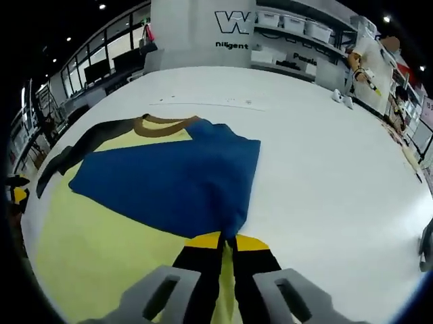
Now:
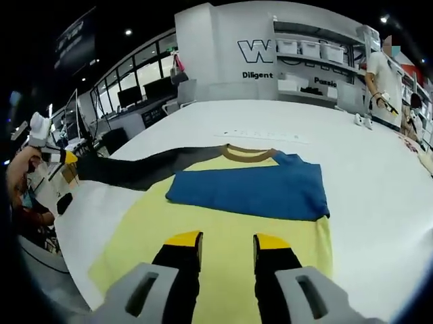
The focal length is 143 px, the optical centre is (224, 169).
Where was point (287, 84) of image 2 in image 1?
[262, 55]
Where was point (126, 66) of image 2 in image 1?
[98, 40]
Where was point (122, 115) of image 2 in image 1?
[88, 92]
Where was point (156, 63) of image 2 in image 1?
[127, 35]
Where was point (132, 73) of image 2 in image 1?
[103, 48]
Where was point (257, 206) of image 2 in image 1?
[145, 206]
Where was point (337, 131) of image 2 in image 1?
[309, 101]
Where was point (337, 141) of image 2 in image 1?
[307, 112]
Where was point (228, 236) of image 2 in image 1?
[108, 245]
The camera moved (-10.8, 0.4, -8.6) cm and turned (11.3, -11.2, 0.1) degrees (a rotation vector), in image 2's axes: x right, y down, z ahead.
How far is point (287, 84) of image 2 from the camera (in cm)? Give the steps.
Same point in image 1: (262, 55)
Lens distortion: too large to triangulate
Estimated depth ≈ 155.5 cm
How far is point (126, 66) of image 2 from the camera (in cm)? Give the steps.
Same point in image 1: (98, 40)
Lens distortion: too large to triangulate
Estimated depth ≈ 266.9 cm
